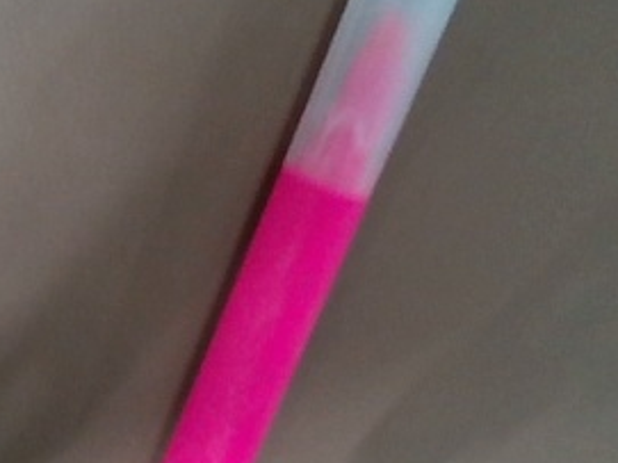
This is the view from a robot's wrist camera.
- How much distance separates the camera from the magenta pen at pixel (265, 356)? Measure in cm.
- 14.9 centimetres
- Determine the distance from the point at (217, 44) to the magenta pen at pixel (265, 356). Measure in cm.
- 5.1 centimetres
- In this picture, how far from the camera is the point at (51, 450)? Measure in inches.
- 6.0 inches
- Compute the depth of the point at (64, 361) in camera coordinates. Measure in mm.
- 148 millimetres
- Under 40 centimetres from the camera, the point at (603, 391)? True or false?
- true
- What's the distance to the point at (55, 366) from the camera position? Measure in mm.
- 147 millimetres
